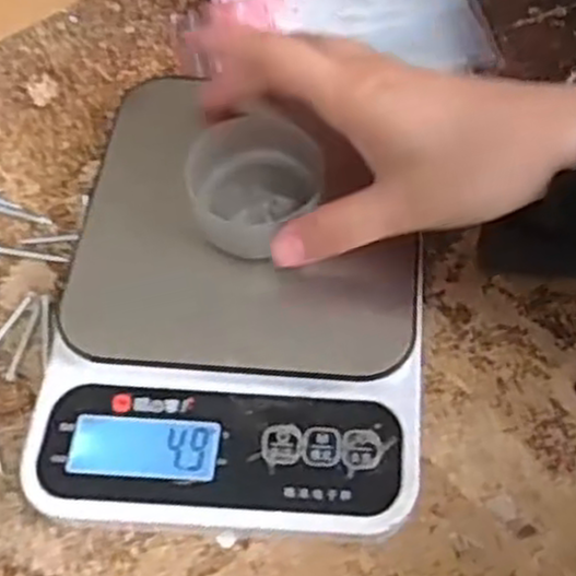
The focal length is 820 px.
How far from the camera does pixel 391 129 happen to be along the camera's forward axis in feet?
0.940

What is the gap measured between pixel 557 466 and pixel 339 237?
0.132 meters

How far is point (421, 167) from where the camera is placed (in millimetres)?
285

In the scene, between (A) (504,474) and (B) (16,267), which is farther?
(B) (16,267)

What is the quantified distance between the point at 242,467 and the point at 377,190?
0.115 m

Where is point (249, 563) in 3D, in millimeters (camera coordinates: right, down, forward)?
(-12, 100, 326)

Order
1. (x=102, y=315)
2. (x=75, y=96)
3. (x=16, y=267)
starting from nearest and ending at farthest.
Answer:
(x=102, y=315) → (x=16, y=267) → (x=75, y=96)

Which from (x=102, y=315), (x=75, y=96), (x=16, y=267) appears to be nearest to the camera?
(x=102, y=315)

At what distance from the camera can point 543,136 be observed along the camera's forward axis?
0.878 ft

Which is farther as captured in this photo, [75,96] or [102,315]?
[75,96]

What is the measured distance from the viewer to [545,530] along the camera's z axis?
325 mm

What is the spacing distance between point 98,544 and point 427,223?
6.72 inches

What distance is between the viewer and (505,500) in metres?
0.332

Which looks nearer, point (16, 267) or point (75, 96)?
point (16, 267)

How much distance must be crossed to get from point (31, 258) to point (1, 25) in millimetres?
144

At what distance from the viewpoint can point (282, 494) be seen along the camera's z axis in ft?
1.039

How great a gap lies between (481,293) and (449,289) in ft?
0.048

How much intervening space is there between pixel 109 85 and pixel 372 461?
23.6 cm

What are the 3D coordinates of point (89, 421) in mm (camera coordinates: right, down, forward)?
(-73, 48, 330)

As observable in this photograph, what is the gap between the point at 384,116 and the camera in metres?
0.287

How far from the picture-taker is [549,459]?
33.8cm

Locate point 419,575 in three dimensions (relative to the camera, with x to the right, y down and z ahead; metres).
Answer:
(0.050, 0.106, 0.324)

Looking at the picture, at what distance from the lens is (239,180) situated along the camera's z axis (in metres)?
0.353
